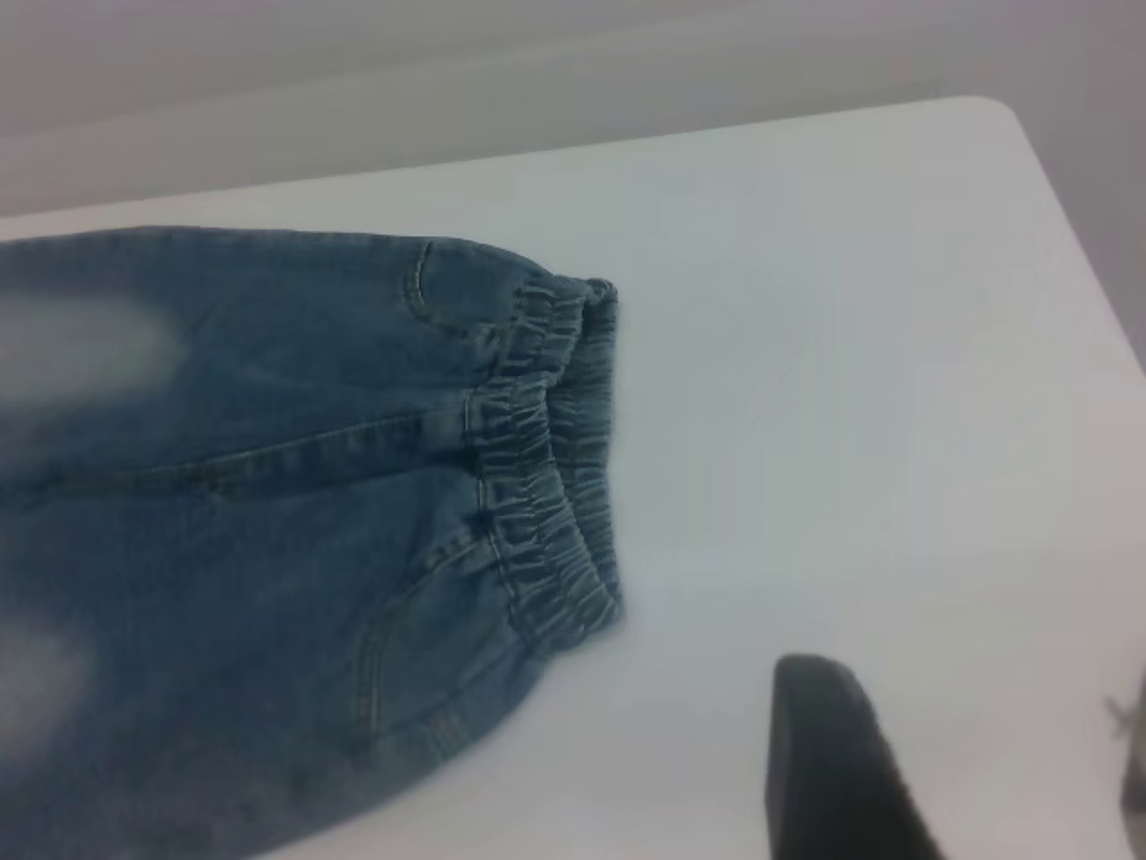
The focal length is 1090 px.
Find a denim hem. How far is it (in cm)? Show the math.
Position in the image: (539, 416)
Edges: (481, 464), (606, 463)
Size in pixels = √((606 − 481)² + (464 − 463)²) = 125 px
Real size ≈ 6.3 cm
Depth = focal length × real size ÷ size in pixels = 1090 × 6.3 ÷ 125 = 54.9 cm
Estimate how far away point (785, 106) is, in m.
0.75
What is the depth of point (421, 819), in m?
0.45
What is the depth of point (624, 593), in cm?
50.2
